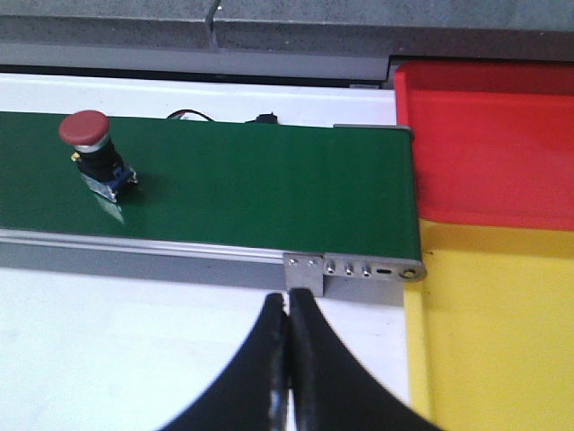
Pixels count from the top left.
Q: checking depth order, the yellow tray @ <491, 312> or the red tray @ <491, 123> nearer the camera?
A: The yellow tray.
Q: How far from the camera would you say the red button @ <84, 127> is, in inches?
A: 13.7 inches.
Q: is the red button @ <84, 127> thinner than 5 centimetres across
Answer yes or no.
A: Yes.
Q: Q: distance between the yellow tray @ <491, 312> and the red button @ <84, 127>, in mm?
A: 368 millimetres.
